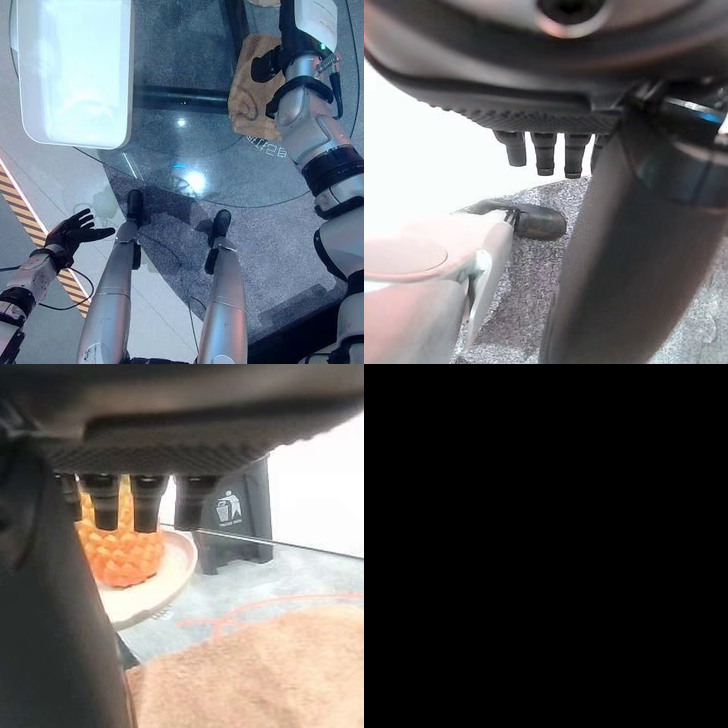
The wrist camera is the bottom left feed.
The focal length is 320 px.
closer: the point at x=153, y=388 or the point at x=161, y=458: The point at x=153, y=388
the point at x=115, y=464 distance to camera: 7.2 cm
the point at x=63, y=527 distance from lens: 5.8 cm
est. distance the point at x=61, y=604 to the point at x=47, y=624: 0.4 cm
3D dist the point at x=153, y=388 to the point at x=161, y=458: 2.5 cm
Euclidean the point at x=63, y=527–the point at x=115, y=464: 2.2 cm
